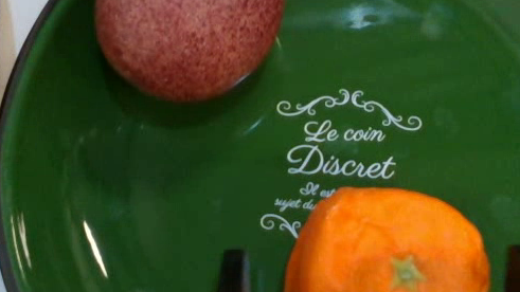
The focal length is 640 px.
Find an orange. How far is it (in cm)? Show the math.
Pixel: (387, 277)
Edges: (284, 279), (489, 284)
Size in pixels = sqrt((489 - 284)^2 + (284 - 279)^2) = 205 px
Actual size ≈ 6.0 cm
Depth = focal length * actual size / size in pixels = 640 * 6.0 / 205 = 18.7 cm
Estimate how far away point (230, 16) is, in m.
0.201
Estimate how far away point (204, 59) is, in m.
0.204
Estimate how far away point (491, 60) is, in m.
0.241
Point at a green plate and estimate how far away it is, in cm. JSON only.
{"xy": [469, 44], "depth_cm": 24.3}
